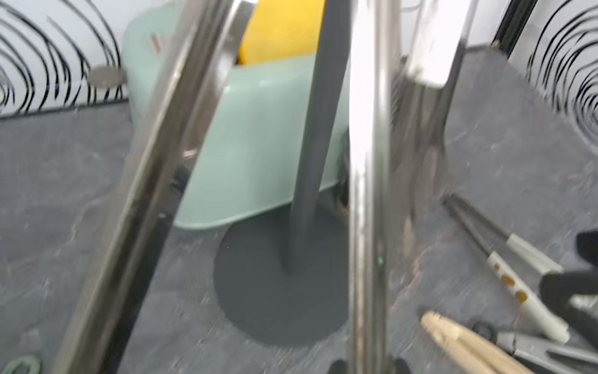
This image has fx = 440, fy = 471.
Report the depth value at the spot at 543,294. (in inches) 8.1 in
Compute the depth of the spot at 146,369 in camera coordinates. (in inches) 15.0 in
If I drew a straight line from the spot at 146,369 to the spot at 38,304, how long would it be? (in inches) 4.2 in
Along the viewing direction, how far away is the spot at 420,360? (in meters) 0.391 m
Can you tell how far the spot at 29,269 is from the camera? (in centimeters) 42.1 cm
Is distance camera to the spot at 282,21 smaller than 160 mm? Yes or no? no
